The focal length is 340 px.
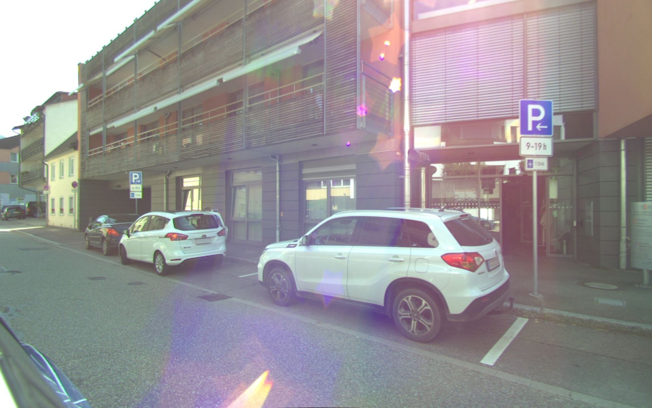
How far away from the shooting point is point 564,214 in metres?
11.2

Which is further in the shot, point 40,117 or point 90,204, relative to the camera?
point 40,117

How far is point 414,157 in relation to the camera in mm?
8956

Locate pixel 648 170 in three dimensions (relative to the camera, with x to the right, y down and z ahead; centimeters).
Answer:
(737, -70, 763)

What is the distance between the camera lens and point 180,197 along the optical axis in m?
17.0

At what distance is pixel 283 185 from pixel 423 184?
4.77 m

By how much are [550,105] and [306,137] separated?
215 inches

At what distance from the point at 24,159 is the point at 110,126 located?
32.3m

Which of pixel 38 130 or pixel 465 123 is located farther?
pixel 38 130

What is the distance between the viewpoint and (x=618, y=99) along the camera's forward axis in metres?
7.10

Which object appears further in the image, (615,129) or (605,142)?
(605,142)

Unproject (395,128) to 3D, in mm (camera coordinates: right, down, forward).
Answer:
(2013, -1957, 9220)

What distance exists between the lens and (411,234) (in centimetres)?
433

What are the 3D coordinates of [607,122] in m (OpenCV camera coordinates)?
(6.44, -1.76, 7.61)

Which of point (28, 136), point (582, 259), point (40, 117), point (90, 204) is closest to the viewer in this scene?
point (582, 259)

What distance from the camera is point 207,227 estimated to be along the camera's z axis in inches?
344

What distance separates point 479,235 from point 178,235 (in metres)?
6.73

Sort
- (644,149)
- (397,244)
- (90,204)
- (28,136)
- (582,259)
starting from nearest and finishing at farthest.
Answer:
(397,244)
(644,149)
(582,259)
(90,204)
(28,136)

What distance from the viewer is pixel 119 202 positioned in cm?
2327

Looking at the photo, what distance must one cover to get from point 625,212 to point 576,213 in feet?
5.97

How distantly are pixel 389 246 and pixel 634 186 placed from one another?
698cm

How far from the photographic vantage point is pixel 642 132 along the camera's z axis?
7237 millimetres

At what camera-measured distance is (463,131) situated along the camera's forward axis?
910cm
